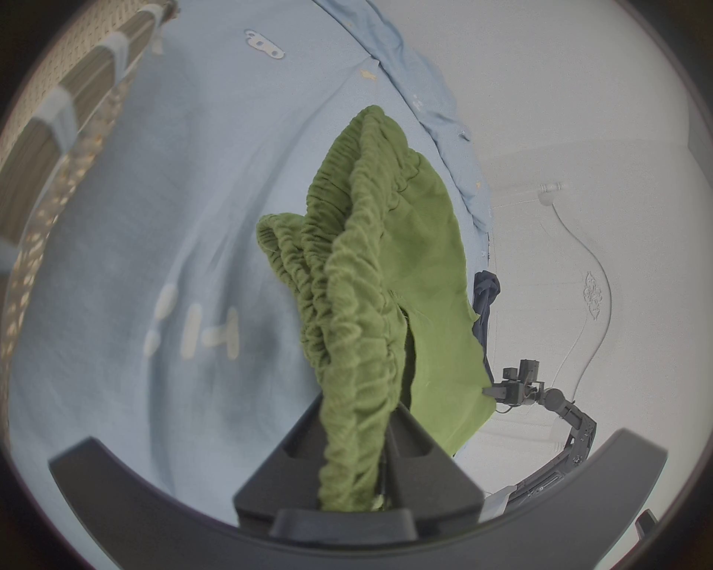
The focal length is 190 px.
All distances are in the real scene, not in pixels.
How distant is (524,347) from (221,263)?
109.8 centimetres

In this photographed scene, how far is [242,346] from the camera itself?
0.315 feet

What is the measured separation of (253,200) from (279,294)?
60 millimetres

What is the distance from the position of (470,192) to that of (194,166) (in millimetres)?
713

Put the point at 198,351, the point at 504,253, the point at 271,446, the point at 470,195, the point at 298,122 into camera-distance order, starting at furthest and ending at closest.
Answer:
1. the point at 504,253
2. the point at 470,195
3. the point at 298,122
4. the point at 271,446
5. the point at 198,351

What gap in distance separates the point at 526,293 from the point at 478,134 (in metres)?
1.238

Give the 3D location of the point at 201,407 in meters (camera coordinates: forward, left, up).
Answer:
(0.074, 0.082, -0.065)

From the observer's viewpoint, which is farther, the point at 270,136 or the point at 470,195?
the point at 470,195

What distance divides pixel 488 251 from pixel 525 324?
425 mm

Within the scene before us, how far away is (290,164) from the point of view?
12.2cm

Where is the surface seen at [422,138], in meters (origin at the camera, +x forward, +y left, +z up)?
(0.344, -0.143, 0.319)

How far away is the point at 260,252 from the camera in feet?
0.350

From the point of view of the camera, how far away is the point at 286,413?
11.1cm

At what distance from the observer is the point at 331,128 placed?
6.01 inches

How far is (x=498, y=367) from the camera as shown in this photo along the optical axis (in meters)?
0.757

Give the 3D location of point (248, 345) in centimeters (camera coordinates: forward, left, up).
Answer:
(9.8, 6.2, -3.4)

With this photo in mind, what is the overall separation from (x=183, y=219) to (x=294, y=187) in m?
0.076

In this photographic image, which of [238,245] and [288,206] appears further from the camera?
[288,206]

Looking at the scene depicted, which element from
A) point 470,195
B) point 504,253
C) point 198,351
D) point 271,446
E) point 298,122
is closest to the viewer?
point 198,351

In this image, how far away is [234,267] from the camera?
0.311 ft

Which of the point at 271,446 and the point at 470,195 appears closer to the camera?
the point at 271,446

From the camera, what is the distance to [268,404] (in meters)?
0.103

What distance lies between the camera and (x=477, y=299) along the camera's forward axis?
55.9 centimetres
